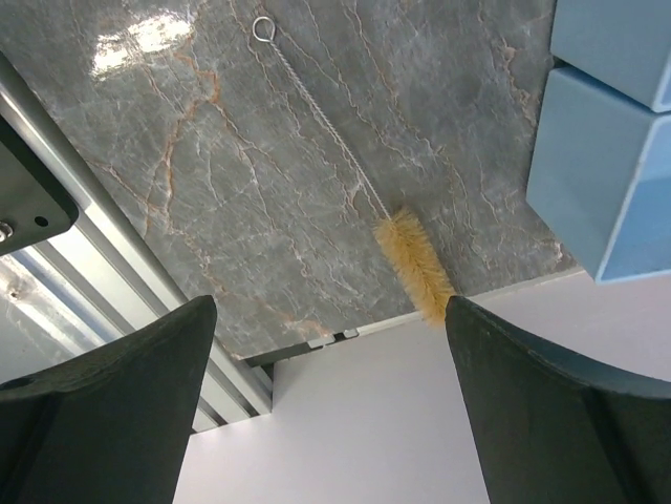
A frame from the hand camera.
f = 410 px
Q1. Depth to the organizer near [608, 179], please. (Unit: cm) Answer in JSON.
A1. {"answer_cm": 15.6}

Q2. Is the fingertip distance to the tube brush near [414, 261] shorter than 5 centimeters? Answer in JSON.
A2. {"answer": false}

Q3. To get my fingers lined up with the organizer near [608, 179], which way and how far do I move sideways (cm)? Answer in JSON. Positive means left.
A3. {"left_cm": -10.8}

